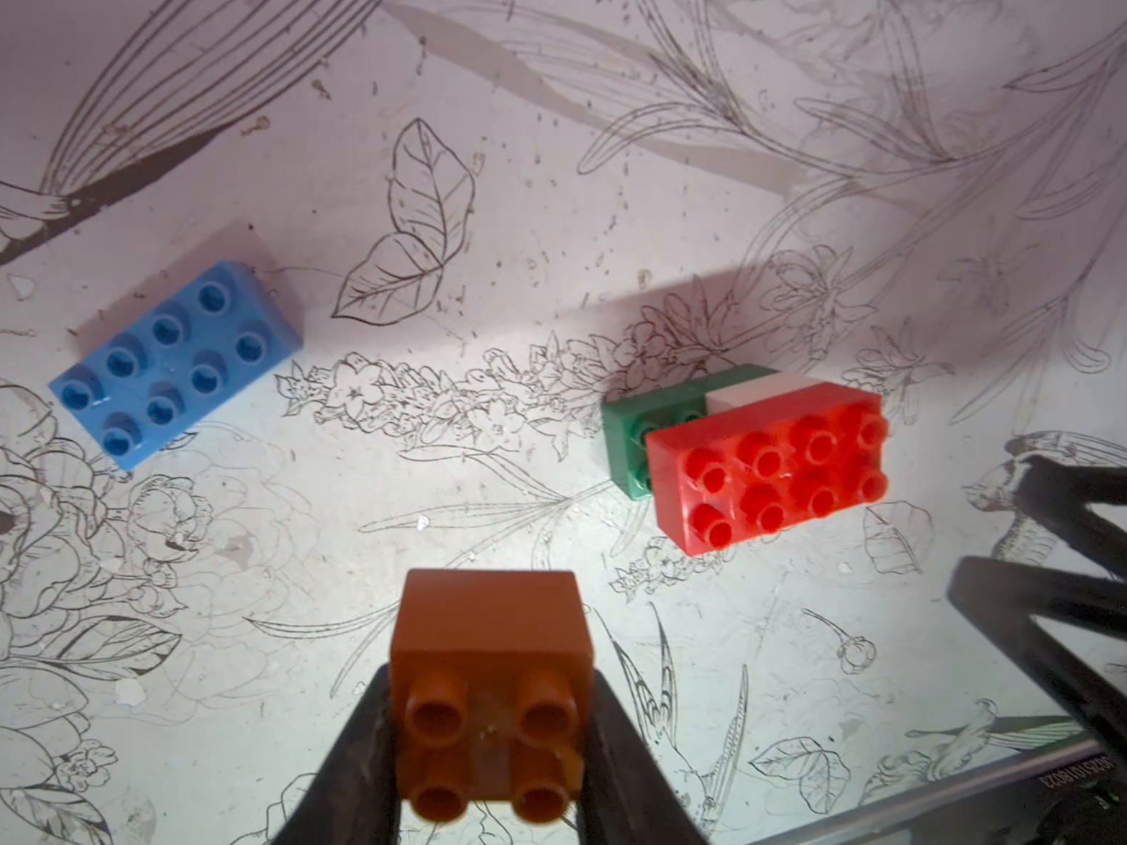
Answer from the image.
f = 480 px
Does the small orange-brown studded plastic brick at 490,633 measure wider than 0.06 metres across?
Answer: No.
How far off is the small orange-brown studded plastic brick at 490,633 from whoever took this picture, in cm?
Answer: I'd say 7.6 centimetres.
